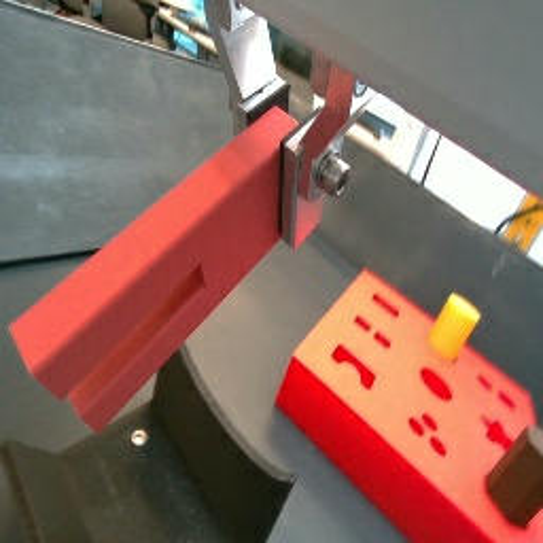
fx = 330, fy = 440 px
Looking at this photo, what's the depth of the spot at x=60, y=58? -> 14.4 inches
If I'm looking through this camera, how far away is the spot at x=213, y=399? -> 8.7 inches
Range to the spot at x=438, y=259? -> 20.4 inches
What's the extra depth of the spot at x=514, y=423 beyond the spot at x=344, y=518? -> 3.3 inches
the spot at x=138, y=204 or the spot at x=32, y=198 nearer to camera -> the spot at x=32, y=198
